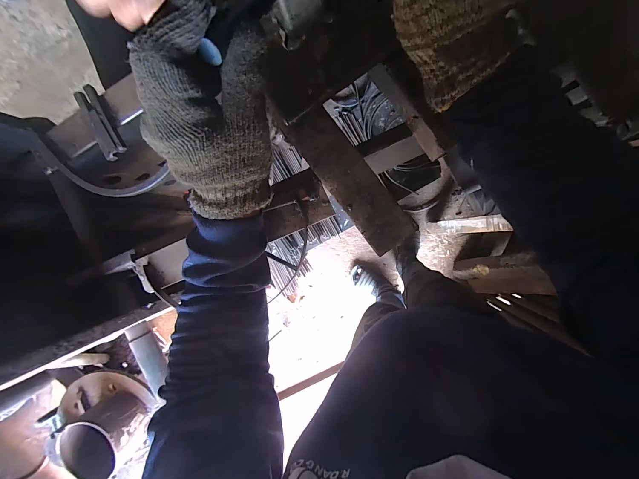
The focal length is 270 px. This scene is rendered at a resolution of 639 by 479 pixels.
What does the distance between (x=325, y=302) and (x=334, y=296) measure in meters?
0.054

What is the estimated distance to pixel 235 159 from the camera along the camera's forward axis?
200mm

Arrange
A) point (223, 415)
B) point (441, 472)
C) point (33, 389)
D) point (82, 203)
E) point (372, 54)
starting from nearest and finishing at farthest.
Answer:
point (441, 472) → point (223, 415) → point (372, 54) → point (82, 203) → point (33, 389)

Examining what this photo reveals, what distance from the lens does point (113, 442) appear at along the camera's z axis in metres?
0.445

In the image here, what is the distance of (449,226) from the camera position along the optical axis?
1095 millimetres

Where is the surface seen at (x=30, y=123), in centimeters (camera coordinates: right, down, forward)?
(-39.9, -16.0, 37.5)

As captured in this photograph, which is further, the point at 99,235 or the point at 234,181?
the point at 99,235

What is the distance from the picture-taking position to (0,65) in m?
1.462

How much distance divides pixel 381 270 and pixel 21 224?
3.802 feet

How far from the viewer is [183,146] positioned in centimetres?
18.1

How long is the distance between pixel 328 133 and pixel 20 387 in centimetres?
71.6

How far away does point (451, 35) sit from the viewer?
0.572 ft

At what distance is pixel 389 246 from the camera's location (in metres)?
0.282

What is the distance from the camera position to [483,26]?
172mm

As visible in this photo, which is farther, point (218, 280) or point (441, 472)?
point (218, 280)

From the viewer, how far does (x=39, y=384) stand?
0.544 metres

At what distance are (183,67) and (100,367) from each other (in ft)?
2.316

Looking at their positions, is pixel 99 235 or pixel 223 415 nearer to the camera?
pixel 223 415

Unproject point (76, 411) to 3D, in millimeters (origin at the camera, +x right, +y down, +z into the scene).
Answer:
(-462, 328, 517)

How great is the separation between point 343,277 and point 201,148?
1.165m

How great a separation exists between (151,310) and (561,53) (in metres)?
0.606

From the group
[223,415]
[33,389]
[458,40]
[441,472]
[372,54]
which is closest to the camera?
[441,472]

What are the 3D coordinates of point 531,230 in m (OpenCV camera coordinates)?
(0.198, -0.008, 0.253)
